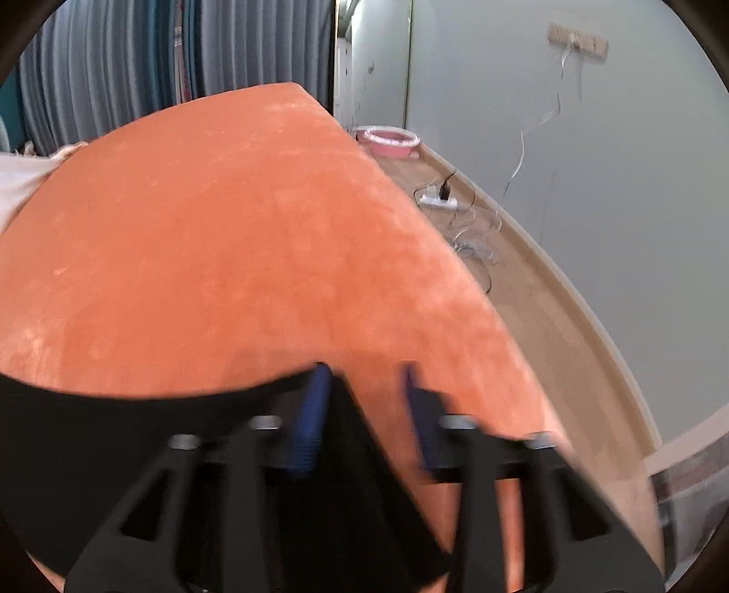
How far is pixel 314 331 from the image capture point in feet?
0.47

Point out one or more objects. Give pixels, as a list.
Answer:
- black cloth (136, 438)

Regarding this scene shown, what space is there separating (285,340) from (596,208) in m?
0.98

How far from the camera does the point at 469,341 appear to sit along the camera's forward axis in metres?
0.15

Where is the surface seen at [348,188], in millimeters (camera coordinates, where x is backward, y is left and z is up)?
(-242, 15, 104)

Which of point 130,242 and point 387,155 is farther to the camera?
point 387,155

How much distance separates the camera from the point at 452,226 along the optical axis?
43.28 inches

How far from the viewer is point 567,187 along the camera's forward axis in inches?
28.25

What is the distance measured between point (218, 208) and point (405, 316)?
0.18 m

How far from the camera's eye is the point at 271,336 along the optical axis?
137 millimetres

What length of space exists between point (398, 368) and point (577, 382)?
0.90 meters

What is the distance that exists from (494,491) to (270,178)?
289 mm

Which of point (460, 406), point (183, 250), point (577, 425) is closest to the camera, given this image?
point (460, 406)

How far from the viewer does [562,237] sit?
813 millimetres

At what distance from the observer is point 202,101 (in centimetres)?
72.6

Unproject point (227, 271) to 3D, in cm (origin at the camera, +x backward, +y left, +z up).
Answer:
(-16.4, 8.8, 2.0)

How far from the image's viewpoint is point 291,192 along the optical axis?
23.1cm

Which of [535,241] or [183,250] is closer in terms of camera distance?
[183,250]
